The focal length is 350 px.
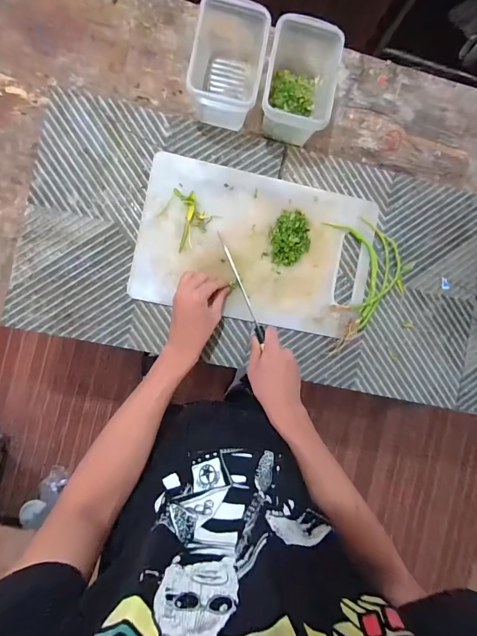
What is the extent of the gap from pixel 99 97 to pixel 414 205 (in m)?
0.57

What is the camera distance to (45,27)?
58.0 cm

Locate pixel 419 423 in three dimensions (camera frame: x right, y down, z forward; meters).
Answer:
(0.827, 0.482, 1.608)

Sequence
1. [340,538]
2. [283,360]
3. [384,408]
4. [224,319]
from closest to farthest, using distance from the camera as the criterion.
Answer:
1. [340,538]
2. [283,360]
3. [224,319]
4. [384,408]

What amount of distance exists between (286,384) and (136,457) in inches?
9.14

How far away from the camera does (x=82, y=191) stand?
0.58m

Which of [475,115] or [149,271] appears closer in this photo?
[149,271]

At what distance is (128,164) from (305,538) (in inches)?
23.22

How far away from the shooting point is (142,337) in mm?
584

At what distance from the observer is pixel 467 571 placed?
69.12 inches

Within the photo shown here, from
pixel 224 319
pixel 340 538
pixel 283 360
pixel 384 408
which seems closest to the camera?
pixel 340 538

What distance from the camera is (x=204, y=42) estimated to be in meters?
0.60

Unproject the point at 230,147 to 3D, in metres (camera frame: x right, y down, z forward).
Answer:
(-0.013, -0.292, 0.604)

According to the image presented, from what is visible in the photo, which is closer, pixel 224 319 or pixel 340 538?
pixel 340 538

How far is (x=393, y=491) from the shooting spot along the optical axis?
5.442 ft

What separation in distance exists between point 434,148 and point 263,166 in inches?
12.69

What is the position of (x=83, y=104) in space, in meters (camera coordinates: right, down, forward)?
(-0.255, -0.351, 0.579)

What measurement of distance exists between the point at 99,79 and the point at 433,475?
6.491 ft

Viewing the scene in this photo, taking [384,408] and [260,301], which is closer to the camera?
[260,301]

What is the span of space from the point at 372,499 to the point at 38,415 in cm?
152.8

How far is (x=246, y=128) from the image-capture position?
0.61 meters

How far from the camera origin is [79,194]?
576mm

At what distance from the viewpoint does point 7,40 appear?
573 mm
